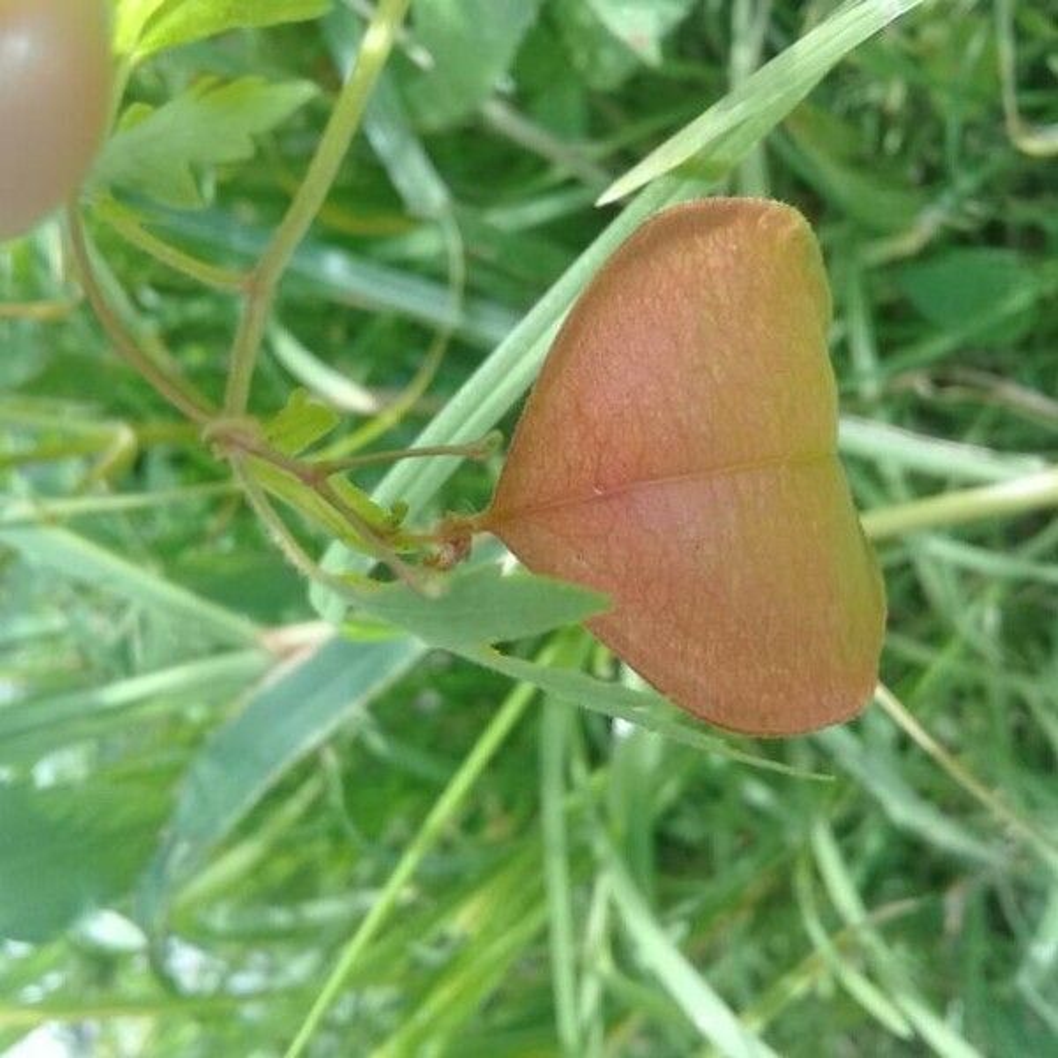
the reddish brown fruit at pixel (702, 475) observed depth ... 0.15 metres
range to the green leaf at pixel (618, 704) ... 0.15 metres
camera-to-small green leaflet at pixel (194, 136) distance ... 0.16 metres
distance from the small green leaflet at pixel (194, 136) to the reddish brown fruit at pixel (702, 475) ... 0.04 metres
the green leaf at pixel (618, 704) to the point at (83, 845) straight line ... 0.11 metres
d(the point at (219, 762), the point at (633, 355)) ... 0.10 metres
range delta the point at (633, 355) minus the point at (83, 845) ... -0.09 metres
